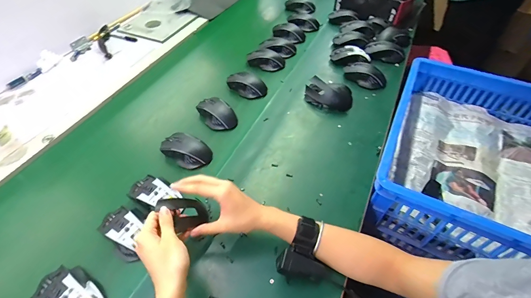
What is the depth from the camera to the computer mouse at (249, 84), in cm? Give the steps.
Edge pixels: (229, 76), (266, 94)
Physical size across the line of sight ≈ 11.4 cm
Apparent size = √((266 - 229)² + (94 - 76)²) = 41 px
Focal length ≈ 280 px
Distance from the camera = focal length × physical size / apparent size = 280 × 11.4 / 41 = 77.9 cm
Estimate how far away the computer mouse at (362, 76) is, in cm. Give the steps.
Edge pixels: (344, 66), (386, 85)
Physical size across the line of sight ≈ 12.8 cm
Apparent size = √((386 - 344)² + (85 - 66)²) = 46 px
Distance from the camera = focal length × physical size / apparent size = 280 × 12.8 / 46 = 77.9 cm
